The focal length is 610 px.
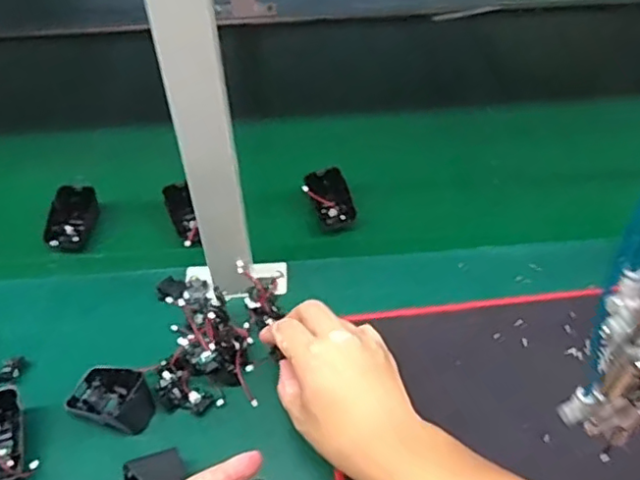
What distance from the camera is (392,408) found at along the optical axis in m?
0.43

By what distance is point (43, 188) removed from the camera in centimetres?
70.5

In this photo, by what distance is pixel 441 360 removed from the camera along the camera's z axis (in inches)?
21.54

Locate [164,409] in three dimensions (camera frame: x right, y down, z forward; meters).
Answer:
(-0.132, 0.143, 0.537)

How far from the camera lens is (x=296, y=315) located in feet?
1.61

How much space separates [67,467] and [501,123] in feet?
1.79

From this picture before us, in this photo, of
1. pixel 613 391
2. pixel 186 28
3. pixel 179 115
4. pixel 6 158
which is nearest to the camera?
pixel 613 391

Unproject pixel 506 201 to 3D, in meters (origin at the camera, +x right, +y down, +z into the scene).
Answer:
(0.202, -0.043, 0.659)

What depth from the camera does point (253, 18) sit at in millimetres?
954

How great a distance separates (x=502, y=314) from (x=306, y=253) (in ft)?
0.69

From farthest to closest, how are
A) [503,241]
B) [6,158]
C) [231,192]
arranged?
[6,158], [503,241], [231,192]

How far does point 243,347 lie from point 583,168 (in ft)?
1.33

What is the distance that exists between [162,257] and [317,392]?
0.885ft

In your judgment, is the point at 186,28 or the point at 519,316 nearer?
the point at 186,28

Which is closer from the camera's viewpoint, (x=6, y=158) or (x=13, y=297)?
(x=13, y=297)

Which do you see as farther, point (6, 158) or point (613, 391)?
point (6, 158)

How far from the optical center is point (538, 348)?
1.839ft

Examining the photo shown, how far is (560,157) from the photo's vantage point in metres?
0.66

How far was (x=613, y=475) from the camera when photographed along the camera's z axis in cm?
49.5

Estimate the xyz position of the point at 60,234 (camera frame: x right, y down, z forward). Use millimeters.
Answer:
(-272, -8, 652)

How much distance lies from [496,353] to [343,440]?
0.19 m

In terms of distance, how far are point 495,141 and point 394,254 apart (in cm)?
17.3

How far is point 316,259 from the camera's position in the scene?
660 millimetres
